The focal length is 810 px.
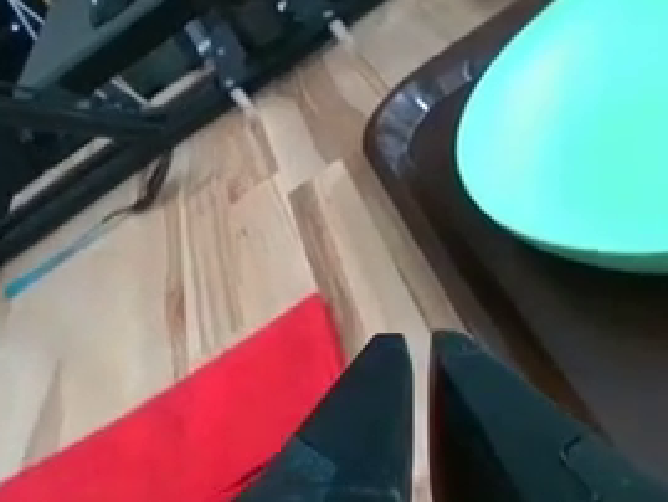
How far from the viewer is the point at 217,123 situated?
74.0 cm

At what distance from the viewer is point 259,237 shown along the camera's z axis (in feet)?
1.74

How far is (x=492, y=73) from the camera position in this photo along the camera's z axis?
1.377 feet

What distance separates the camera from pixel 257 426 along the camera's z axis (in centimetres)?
37.7

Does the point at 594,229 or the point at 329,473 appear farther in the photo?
the point at 594,229

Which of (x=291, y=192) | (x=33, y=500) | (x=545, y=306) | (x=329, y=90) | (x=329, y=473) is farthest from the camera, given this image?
(x=329, y=90)

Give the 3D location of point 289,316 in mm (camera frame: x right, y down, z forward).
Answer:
(-24, 35, 431)

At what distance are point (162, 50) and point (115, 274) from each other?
0.51 m

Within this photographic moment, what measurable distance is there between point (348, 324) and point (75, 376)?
0.22 meters

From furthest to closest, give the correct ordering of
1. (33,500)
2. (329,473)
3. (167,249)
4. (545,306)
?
(167,249), (33,500), (545,306), (329,473)

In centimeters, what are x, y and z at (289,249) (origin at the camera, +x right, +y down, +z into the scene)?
(-2.7, -0.1, 49.8)

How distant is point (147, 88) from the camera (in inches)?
37.82

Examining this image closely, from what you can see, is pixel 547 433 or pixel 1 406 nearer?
pixel 547 433

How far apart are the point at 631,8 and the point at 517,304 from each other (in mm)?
186

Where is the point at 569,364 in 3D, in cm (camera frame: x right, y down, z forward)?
(9.0, 4.3, 30.9)

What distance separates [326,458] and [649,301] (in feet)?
0.88

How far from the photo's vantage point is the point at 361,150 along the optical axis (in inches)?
21.24

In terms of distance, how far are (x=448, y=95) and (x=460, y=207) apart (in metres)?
0.12

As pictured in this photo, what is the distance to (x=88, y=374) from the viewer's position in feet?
1.72

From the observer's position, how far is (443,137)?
48.2cm

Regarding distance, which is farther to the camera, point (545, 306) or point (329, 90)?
point (329, 90)

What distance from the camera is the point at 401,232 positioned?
44.2 centimetres

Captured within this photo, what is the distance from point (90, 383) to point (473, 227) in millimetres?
267
